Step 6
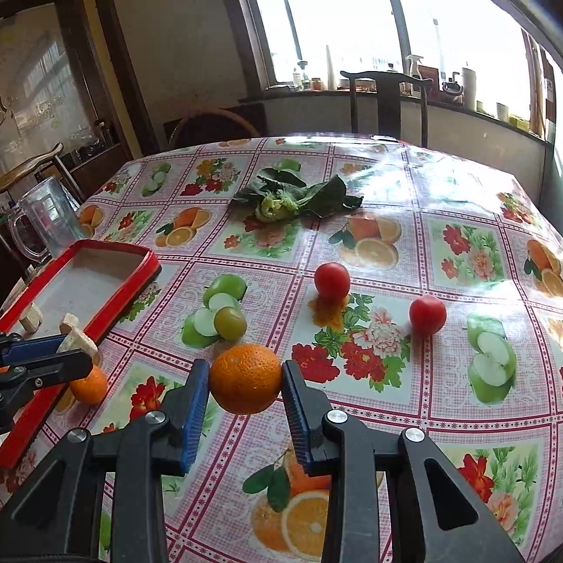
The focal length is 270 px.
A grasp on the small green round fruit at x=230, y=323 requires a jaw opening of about 1.0 inches.
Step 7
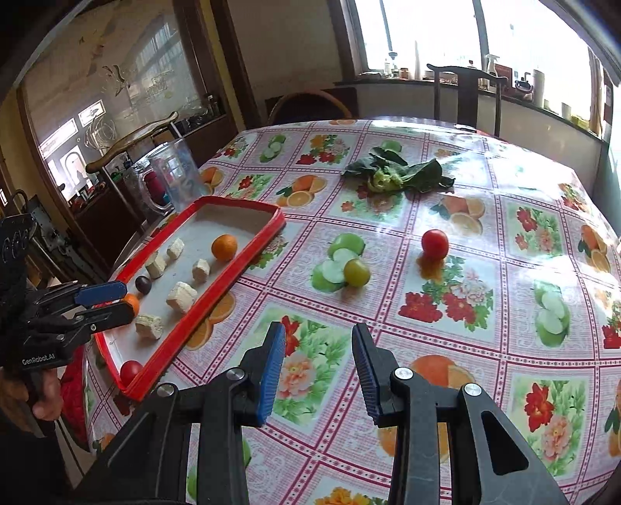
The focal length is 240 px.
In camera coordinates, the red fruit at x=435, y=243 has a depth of 8.9 inches.
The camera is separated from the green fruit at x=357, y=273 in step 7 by 8.8 inches.
